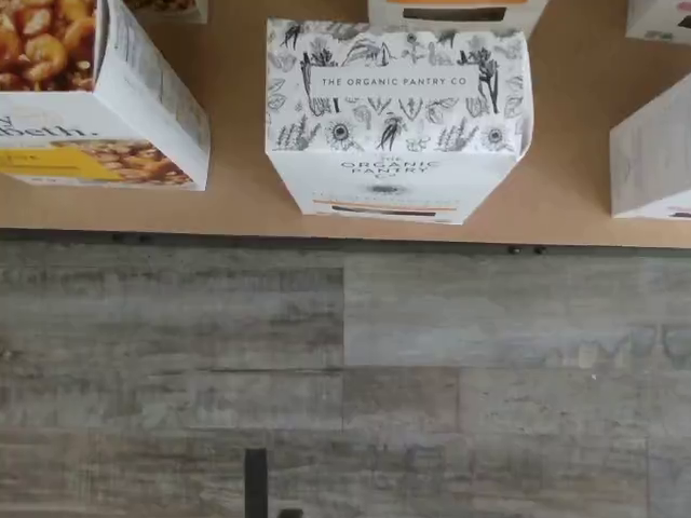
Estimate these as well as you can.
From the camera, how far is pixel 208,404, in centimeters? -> about 54.5cm
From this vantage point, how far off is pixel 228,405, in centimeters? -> about 54.5cm
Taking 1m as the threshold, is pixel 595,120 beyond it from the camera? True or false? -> false
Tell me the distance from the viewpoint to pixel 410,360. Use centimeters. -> about 54.4cm
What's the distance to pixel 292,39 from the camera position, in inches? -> about 11.9in
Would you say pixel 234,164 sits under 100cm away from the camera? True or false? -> true
